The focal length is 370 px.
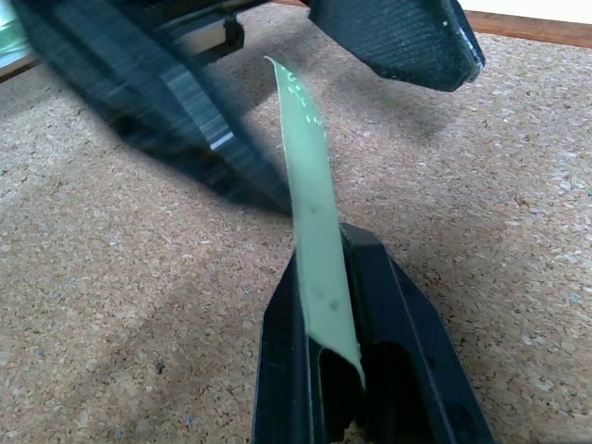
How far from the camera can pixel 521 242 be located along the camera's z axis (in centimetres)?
10.2

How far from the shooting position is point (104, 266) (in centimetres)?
12.0

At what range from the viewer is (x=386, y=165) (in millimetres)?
131

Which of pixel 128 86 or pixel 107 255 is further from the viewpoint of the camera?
pixel 107 255

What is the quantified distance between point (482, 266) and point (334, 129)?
79 millimetres

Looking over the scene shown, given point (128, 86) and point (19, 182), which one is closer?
point (128, 86)

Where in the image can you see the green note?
(312, 177)

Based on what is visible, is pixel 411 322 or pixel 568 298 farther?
pixel 568 298

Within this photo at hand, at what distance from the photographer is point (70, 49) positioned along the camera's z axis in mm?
65

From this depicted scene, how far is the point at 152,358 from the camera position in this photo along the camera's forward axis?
0.097 metres

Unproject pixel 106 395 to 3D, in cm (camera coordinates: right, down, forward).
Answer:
(-4.7, 4.4, 9.2)

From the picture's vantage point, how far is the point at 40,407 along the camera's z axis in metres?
0.092

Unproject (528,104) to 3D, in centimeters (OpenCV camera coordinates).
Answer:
(9.2, -4.5, 14.0)

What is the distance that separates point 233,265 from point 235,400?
40 mm

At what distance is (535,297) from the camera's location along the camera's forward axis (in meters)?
0.091

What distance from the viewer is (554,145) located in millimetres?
124

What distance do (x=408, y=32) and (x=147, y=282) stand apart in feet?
0.349

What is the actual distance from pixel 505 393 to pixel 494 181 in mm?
66
